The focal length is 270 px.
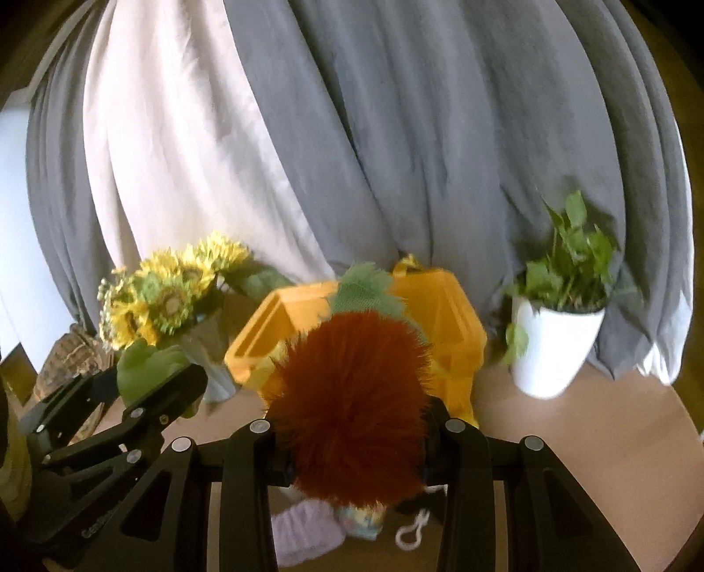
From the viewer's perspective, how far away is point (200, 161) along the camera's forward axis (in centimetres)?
35.8

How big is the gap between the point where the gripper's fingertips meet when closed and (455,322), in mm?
223

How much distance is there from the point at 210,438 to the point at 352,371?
40.6 cm

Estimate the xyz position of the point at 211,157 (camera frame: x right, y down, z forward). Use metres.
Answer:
(-0.231, -0.230, 0.341)

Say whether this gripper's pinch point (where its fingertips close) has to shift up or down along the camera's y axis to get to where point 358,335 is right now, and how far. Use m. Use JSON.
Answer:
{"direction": "up", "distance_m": 0.026}

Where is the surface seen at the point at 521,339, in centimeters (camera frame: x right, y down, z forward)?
(19.0, 4.3, 27.0)

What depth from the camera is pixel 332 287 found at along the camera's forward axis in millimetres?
427

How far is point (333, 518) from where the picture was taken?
0.202 m

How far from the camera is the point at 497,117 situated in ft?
0.971

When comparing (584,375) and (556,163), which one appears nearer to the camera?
(556,163)

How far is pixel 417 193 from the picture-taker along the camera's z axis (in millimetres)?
372

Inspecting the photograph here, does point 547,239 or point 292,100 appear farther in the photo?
point 547,239

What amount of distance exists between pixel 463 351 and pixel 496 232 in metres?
0.205

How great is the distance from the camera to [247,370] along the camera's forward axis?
11.06 inches

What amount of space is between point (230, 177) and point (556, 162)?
0.481 m

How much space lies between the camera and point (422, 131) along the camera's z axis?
0.322 m

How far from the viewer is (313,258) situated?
49.4cm

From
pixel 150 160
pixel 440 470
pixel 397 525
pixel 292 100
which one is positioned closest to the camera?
pixel 440 470

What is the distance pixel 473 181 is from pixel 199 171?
0.437 metres

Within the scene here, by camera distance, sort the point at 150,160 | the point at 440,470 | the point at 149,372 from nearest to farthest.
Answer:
the point at 440,470
the point at 149,372
the point at 150,160

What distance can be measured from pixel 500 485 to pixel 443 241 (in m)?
0.332

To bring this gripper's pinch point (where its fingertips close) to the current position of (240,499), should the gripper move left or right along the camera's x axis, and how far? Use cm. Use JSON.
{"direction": "left", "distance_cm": 2.8}

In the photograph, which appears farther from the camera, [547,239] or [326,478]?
[547,239]

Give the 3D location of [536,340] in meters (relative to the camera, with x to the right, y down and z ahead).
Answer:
(0.219, 0.046, 0.277)

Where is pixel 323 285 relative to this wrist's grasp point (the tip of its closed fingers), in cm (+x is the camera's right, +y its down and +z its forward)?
(-5.4, -6.3, 30.0)

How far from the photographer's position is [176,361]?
112mm

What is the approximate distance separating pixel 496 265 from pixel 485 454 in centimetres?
37.7
